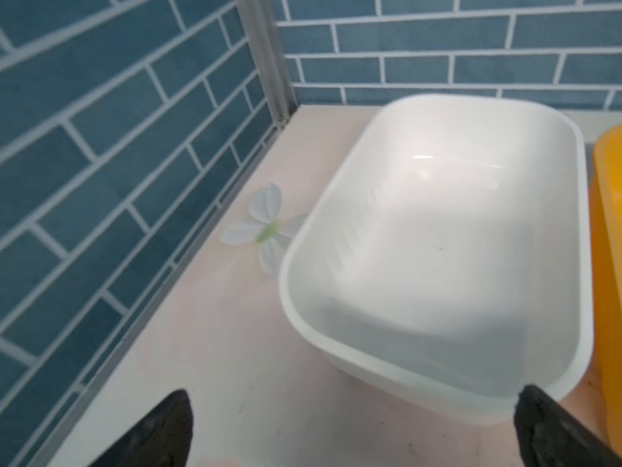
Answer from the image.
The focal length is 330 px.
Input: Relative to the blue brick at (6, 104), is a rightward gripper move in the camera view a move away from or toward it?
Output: away from
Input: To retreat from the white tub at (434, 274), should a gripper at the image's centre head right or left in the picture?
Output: left
